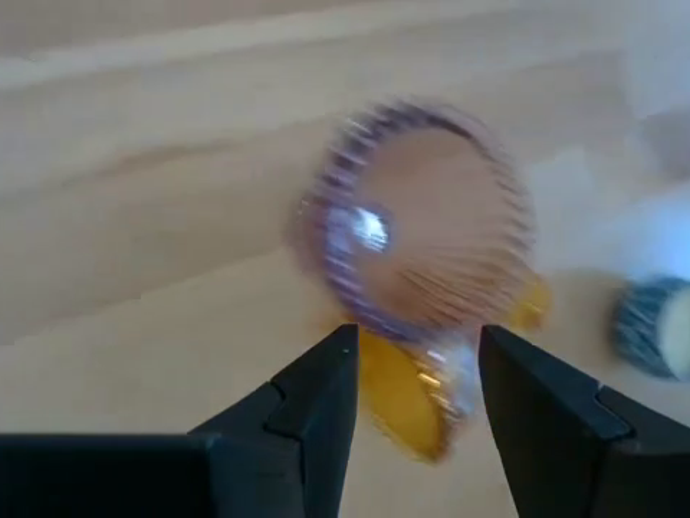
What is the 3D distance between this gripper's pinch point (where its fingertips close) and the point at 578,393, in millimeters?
44

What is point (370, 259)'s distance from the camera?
129 mm

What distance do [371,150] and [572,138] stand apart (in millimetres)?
191

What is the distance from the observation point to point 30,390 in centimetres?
17.5

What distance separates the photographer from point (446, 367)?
17.1 cm

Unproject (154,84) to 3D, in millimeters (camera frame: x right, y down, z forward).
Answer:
(-73, -68, 185)

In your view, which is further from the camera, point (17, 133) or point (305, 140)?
point (305, 140)

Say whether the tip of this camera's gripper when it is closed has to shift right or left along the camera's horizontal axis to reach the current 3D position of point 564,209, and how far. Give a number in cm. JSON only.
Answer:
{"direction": "right", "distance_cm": 11.1}

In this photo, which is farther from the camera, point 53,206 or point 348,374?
point 53,206

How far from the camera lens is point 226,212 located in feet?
0.646

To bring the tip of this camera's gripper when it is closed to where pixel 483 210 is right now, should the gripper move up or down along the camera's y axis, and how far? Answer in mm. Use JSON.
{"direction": "up", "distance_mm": 35}

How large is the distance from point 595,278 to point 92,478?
0.968 ft

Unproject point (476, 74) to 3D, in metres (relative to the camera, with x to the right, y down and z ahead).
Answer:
(0.069, -0.096, 0.238)

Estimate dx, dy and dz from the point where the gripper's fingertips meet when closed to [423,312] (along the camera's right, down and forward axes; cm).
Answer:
(0.6, -0.5, 2.6)

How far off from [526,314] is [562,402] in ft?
0.531

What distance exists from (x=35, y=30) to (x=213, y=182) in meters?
0.078

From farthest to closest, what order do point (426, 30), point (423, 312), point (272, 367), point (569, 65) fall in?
point (569, 65)
point (426, 30)
point (272, 367)
point (423, 312)

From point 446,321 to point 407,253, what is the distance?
0.023 m

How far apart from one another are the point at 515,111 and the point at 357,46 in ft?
0.313

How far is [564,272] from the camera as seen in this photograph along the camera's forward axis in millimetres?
266

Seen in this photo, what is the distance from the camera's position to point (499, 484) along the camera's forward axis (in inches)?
10.01

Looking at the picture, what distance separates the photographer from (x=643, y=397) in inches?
11.62

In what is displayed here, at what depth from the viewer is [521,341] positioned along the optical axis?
9.2 cm

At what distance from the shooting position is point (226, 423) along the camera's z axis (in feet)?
0.201

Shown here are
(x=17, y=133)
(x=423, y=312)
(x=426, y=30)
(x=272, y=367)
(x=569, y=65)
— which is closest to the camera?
(x=423, y=312)

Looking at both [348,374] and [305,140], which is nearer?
[348,374]

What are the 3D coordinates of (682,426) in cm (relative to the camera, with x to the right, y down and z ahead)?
(4.5, 2.3, 5.9)
